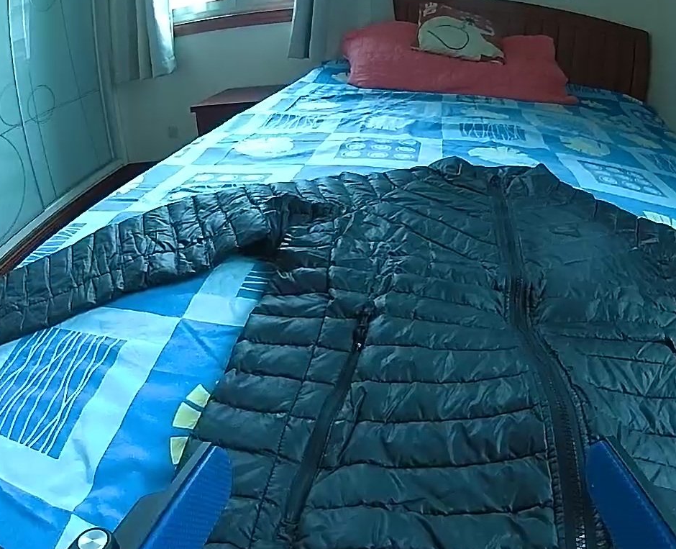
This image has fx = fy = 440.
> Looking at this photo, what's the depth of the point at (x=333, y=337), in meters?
0.361 m, roughly.
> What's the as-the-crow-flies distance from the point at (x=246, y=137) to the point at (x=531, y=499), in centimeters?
They're about 92.3 cm apart.
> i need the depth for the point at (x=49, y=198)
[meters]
I'd say 1.915 m.
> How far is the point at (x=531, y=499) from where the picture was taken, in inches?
Around 8.4 in.
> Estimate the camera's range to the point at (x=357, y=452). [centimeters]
Approximately 26.8 cm.
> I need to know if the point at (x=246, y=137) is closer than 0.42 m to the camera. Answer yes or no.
No
